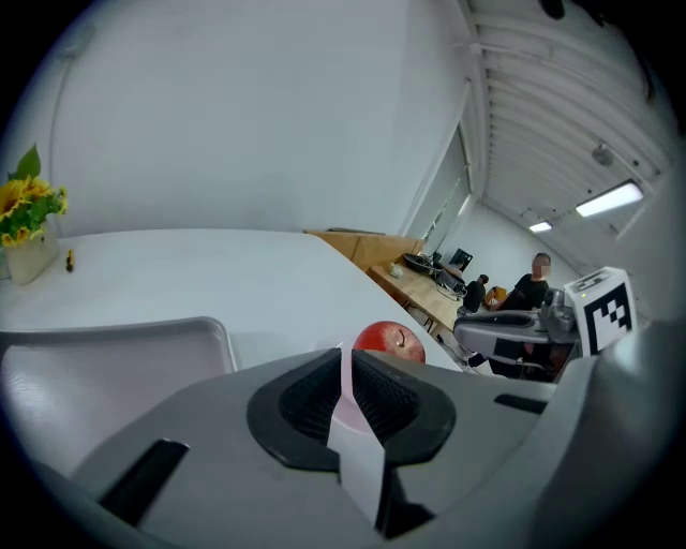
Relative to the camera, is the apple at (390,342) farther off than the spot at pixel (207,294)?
no

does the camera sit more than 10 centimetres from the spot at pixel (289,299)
yes

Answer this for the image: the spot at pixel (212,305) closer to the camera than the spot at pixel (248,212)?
yes

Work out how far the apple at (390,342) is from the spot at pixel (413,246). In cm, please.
approximately 187.1 centimetres

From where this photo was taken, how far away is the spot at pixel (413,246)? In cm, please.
approximately 182.0 centimetres

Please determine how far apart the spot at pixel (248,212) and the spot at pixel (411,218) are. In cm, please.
approximately 132.0 centimetres

